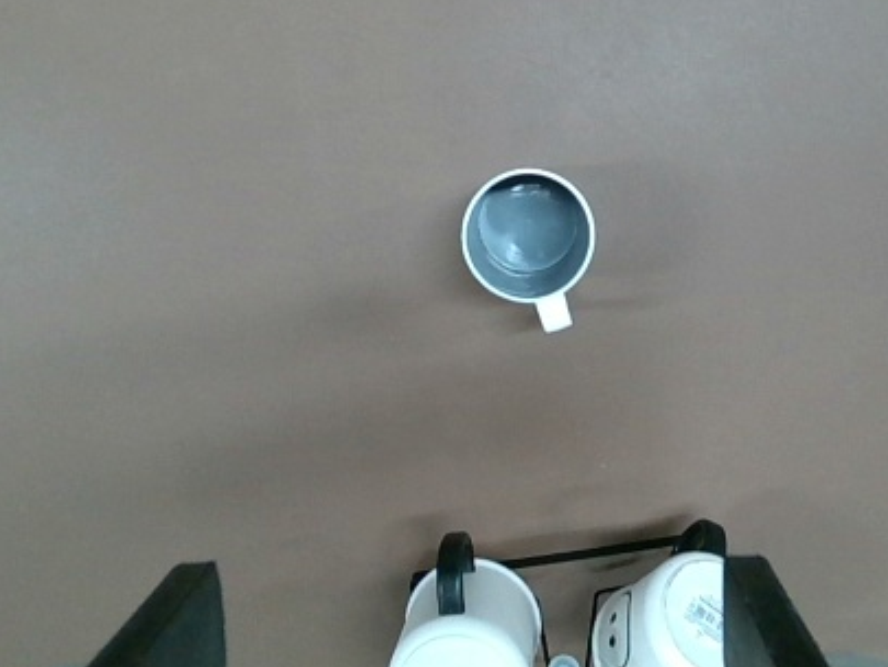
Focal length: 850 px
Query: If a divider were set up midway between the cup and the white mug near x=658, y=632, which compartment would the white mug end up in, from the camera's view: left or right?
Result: Right
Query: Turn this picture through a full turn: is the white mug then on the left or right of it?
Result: Right
